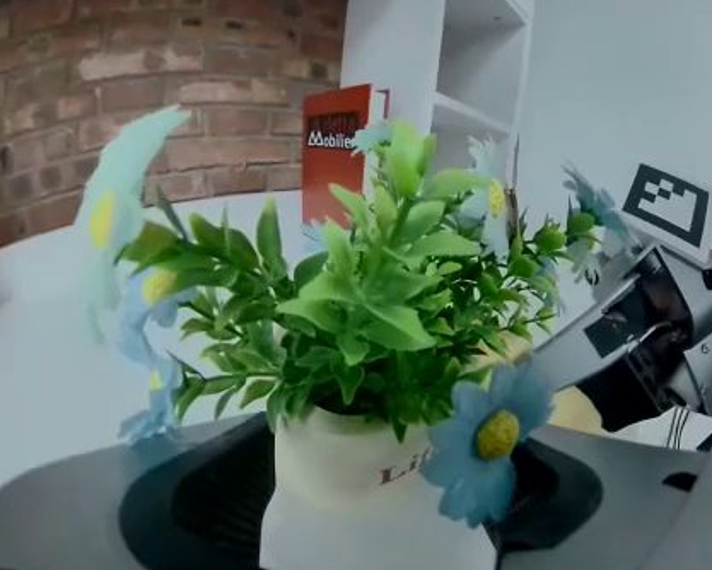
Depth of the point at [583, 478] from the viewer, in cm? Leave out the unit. 3.8
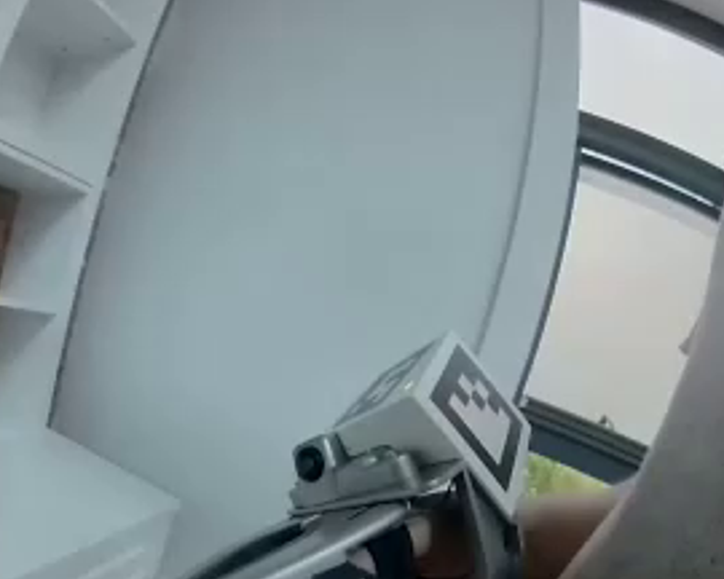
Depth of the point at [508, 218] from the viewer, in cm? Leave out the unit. 93.3
